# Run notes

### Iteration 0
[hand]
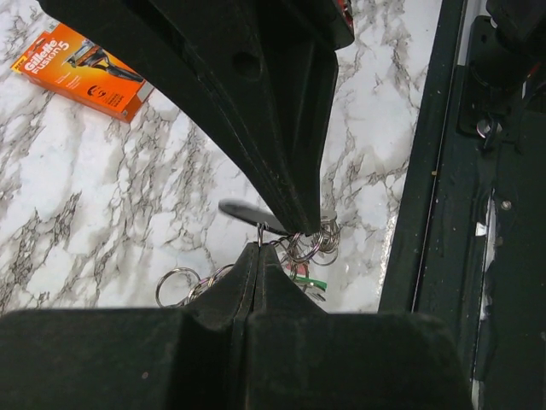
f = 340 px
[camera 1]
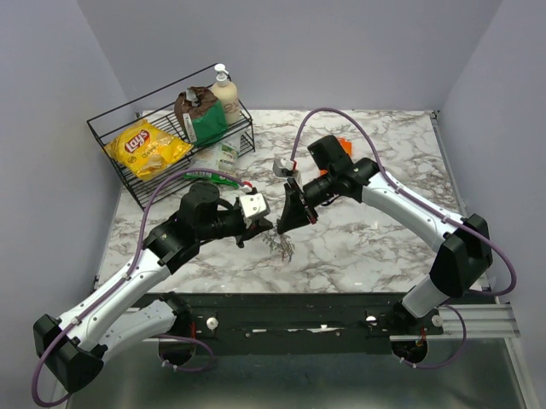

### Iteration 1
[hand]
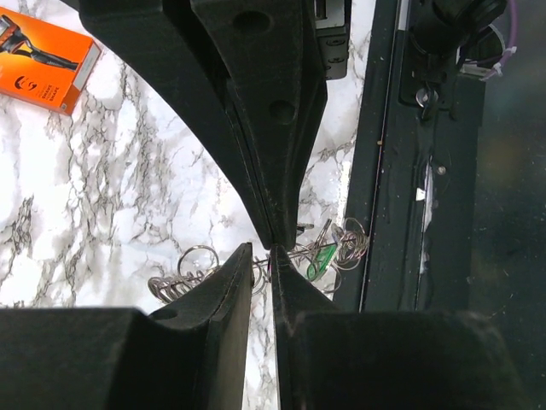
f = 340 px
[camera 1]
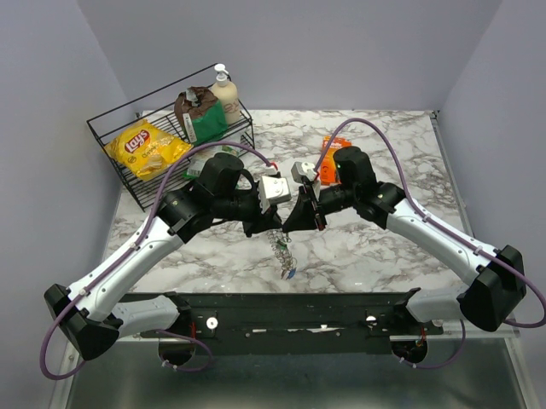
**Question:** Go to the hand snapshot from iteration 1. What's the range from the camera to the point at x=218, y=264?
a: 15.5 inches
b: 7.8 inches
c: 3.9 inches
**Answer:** a

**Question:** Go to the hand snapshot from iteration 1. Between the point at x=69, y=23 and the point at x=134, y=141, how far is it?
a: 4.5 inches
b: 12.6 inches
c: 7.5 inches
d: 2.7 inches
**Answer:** c

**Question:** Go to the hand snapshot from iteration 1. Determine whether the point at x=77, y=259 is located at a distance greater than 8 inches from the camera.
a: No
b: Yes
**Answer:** b

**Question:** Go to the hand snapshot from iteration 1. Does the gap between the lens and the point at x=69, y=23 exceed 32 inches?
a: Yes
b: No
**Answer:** b

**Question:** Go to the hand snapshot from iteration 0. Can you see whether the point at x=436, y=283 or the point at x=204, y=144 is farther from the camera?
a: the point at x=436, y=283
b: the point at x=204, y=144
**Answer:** b

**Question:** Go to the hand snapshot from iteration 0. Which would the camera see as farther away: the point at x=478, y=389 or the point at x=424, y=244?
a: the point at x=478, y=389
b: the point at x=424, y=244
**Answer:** b

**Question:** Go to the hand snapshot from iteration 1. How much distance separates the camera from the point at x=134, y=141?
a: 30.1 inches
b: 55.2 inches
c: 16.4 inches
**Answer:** c

